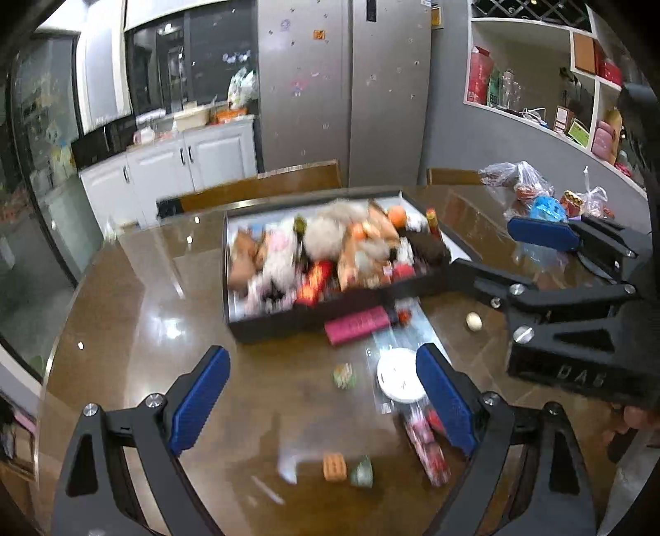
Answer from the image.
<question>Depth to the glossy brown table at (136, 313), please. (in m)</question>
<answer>0.274 metres</answer>
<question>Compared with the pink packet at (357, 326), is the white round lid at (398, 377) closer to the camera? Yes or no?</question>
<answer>Yes</answer>
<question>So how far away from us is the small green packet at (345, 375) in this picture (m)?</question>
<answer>0.223 metres</answer>
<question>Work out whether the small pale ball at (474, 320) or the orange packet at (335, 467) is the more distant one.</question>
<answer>The small pale ball</answer>
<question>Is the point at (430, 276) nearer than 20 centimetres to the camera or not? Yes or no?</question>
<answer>No</answer>
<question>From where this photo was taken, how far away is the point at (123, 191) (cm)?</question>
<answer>127.9 centimetres</answer>
